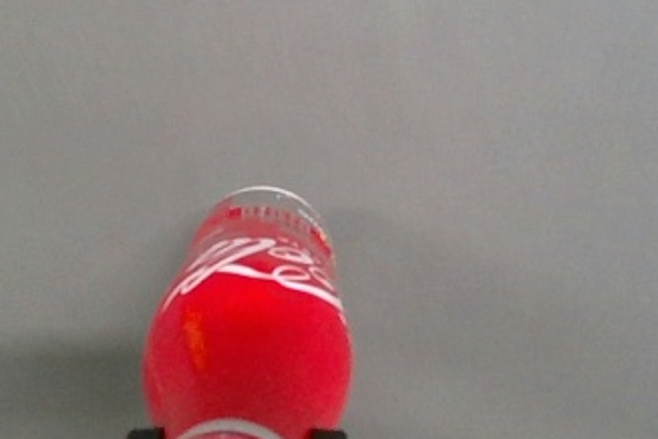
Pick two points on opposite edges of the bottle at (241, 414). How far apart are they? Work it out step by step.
True size: about 3.9 cm
Edge pixels: (149, 411), (338, 418)
Size in pixels = sqrt((338 - 149)^2 + (418 - 411)^2) = 189 px
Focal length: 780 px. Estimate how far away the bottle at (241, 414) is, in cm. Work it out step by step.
Depth = focal length * true size / size in pixels = 780 * 3.9 / 189 = 16.1 cm
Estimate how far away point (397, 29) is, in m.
0.326
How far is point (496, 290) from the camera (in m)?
0.343
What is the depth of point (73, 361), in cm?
33.9
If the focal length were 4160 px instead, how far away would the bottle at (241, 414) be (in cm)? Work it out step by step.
Depth = focal length * true size / size in pixels = 4160 * 3.9 / 189 = 85.8 cm
